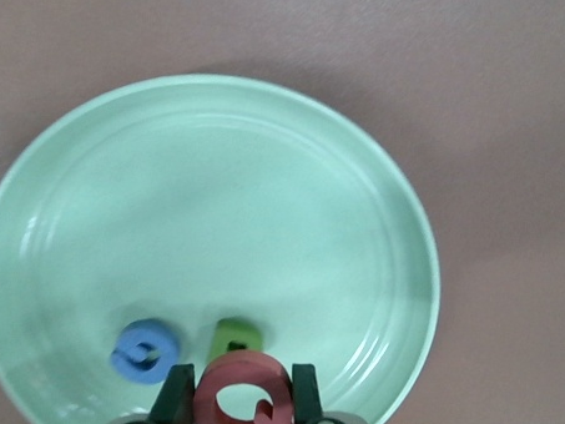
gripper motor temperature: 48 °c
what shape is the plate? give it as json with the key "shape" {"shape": "round"}
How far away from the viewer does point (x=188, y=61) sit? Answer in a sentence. The depth of point (x=188, y=61) is 0.202 m.
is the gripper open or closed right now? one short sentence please it looks closed around a reddish piece, with the jaws held apart by it.
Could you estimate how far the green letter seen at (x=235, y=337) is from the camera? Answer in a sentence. In this image, the depth of the green letter seen at (x=235, y=337) is roughly 0.227 m.
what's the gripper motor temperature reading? 48 °c
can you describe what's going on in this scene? a pale green plate sits on a brownish surface, with a small blue letter-like piece and a small green one near its lower edge. at the bottom of the view, dark gripper jaws are on either side of a reddish curved piece.
